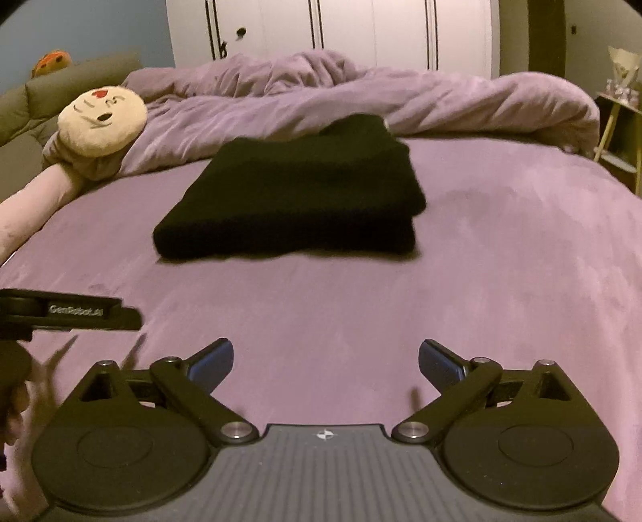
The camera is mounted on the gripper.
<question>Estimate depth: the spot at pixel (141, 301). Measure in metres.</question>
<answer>0.264 m or so.</answer>
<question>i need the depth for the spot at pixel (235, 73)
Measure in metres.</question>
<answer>Roughly 0.820 m from the viewpoint.</answer>
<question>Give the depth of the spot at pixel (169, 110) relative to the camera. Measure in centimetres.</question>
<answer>Close to 67.9 cm.</answer>
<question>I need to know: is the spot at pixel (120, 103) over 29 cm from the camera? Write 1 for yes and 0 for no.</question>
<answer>1</answer>
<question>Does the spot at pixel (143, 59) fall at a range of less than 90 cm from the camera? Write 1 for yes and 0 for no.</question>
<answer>0</answer>
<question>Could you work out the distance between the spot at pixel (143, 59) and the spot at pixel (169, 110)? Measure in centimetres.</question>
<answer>Straight line: 164.6 cm.</answer>
